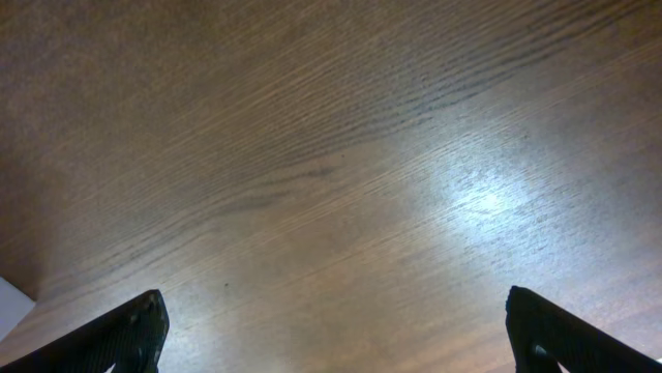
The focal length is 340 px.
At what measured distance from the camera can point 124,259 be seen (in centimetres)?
26.1

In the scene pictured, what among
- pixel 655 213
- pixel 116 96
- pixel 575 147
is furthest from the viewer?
pixel 655 213

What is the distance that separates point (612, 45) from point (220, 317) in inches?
13.96

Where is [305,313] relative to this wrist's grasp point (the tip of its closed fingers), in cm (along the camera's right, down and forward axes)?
(-2.0, 7.9, 20.3)

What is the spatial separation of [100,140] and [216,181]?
78 millimetres

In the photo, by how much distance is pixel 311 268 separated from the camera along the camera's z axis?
27.6cm

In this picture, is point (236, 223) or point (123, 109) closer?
point (123, 109)

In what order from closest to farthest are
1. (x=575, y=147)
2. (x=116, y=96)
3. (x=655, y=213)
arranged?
(x=116, y=96) < (x=575, y=147) < (x=655, y=213)

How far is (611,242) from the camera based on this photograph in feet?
0.936

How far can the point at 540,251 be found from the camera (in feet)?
0.933

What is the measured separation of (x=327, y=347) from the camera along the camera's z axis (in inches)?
12.55

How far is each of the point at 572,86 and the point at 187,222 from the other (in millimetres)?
287

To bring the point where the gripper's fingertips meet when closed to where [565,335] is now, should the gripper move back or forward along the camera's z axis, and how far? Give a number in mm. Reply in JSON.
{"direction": "back", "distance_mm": 26}

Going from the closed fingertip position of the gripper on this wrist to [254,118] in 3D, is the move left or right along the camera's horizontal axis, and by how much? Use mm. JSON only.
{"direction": "left", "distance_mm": 48}

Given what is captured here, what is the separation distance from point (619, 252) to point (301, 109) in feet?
0.987

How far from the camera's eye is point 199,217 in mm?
249

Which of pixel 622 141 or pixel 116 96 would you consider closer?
pixel 116 96

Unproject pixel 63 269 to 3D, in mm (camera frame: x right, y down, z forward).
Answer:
(-208, 67, 262)

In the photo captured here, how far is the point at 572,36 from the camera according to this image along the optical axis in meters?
0.210

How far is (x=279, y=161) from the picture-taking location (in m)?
0.234

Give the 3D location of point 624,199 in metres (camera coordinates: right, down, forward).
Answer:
(0.238, 0.011, 0.266)

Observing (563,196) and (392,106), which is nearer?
(392,106)

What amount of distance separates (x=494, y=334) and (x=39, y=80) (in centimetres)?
41.6

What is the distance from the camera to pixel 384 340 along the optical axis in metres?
0.320

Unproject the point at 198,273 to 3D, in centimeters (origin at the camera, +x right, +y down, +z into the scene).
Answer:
(-10.5, 7.1, 27.1)

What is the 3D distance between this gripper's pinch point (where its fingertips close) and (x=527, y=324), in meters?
0.050

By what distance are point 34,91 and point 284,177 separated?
162mm
